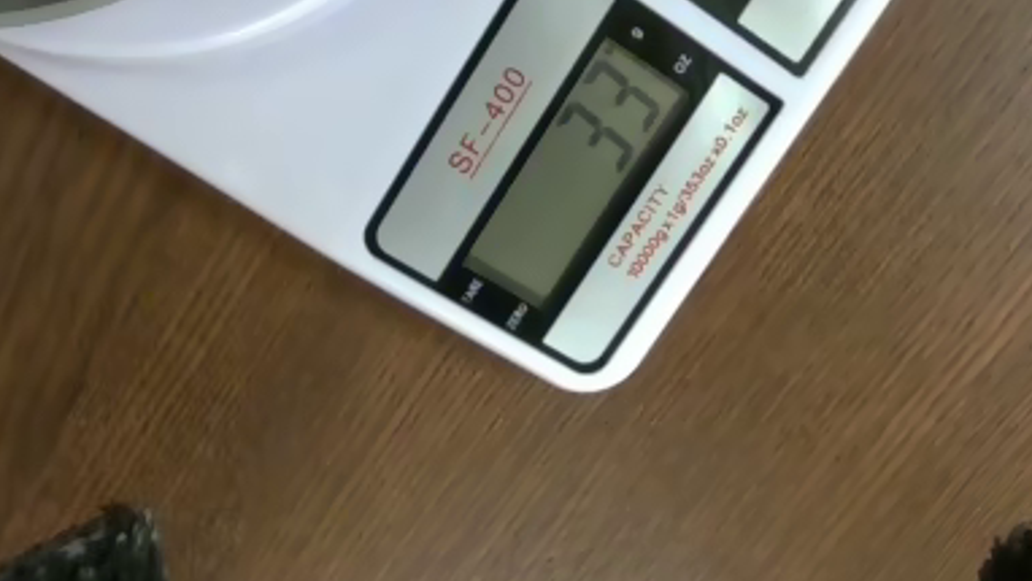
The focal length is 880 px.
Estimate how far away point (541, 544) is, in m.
0.21
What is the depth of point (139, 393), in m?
0.20
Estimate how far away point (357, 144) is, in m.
0.17
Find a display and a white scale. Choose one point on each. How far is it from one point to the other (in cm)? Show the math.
Display: pixel (601, 136), depth: about 17.1 cm
White scale: pixel (493, 74), depth: about 16.6 cm
Difference in the image plane: about 2.3 cm
Depth difference = 17.1 - 16.6 = 0.5 cm
Distance = sqrt(difference in the image plane^2 + depth difference^2) = sqrt(2.3^2 + 0.5^2) = 2.4 cm
